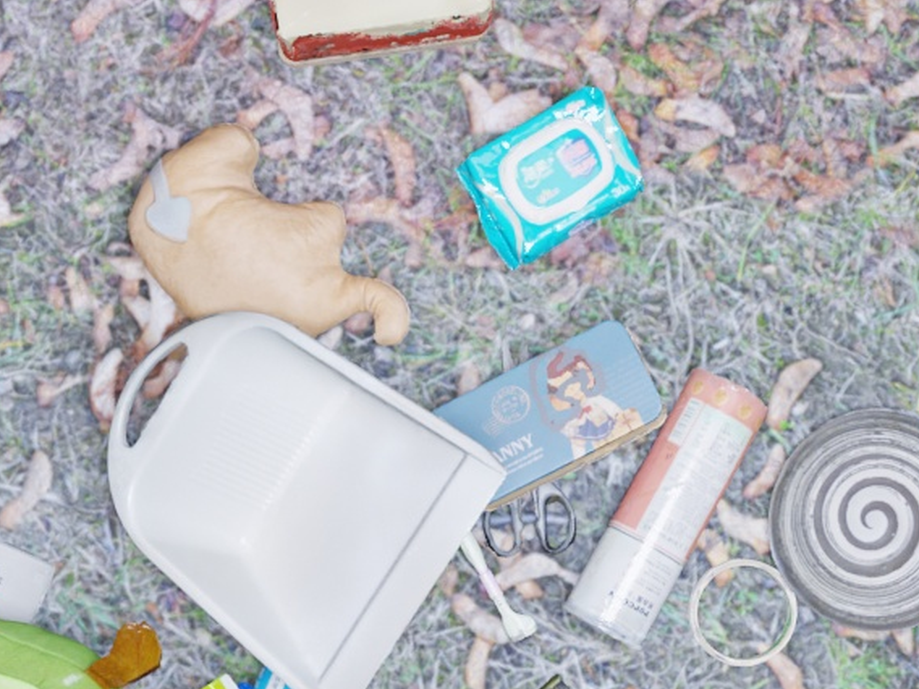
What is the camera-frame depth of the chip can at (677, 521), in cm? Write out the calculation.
Opposite edges: (734, 384), (598, 632)
True size across the view ≈ 21.9 cm
Size in pixels = √((734 − 598)² + (632 − 384)²) = 283 px
Focal length ≈ 1480 px
Distance from the camera = focal length × true size ÷ size in pixels = 1480 × 21.9 ÷ 283 = 114.5 cm
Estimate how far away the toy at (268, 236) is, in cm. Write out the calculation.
Opposite edges: (166, 153), (396, 345)
True size across the view ≈ 22.8 cm
Size in pixels = √((396 − 166)² + (345 − 153)²) = 300 px
Distance from the camera = focal length × true size ÷ size in pixels = 1480 × 22.8 ÷ 300 = 112.5 cm
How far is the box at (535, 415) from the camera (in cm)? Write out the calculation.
Opposite edges: (446, 422), (627, 330)
True size across the view ≈ 15.6 cm
Size in pixels = √((627 − 446)² + (422 − 330)²) = 203 px
Distance from the camera = focal length × true size ÷ size in pixels = 1480 × 15.6 ÷ 203 = 113.7 cm
